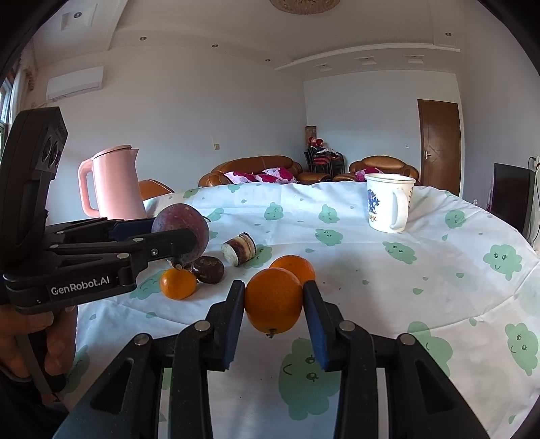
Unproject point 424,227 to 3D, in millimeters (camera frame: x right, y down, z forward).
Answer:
(279, -9, 307)

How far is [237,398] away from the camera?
102 millimetres

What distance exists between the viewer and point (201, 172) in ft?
9.18

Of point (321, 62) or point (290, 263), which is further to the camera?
point (321, 62)

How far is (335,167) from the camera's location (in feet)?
12.93

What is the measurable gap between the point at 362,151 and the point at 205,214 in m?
4.23

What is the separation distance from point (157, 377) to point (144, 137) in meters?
2.84

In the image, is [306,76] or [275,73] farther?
[306,76]

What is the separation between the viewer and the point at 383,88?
117.45 inches

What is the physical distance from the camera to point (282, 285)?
0.366ft

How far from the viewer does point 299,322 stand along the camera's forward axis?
6.58 inches

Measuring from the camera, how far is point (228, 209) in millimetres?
494

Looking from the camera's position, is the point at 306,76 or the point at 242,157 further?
the point at 306,76

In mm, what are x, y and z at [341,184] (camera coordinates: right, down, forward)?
(166, -116, 470)

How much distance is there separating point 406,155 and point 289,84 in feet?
9.51

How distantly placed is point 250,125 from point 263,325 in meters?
3.71

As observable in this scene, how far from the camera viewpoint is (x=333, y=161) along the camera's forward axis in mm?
3866

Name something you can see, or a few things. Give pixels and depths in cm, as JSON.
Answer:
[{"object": "white cloth", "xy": [422, 287], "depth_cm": 18.0}, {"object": "white mug", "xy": [388, 203], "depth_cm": 30.8}, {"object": "pink kettle", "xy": [113, 184], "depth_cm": 39.6}]
